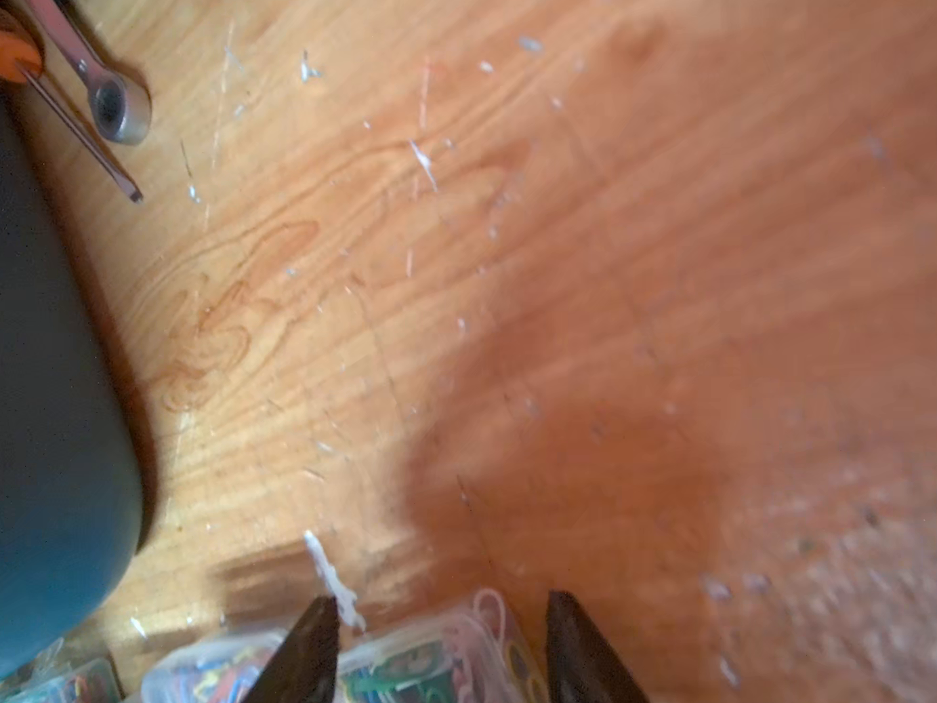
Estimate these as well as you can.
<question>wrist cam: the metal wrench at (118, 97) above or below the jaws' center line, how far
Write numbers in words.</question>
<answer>nine centimetres up</answer>
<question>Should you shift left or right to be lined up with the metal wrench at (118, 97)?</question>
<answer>left</answer>
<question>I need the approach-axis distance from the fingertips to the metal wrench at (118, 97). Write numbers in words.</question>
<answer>ten centimetres</answer>
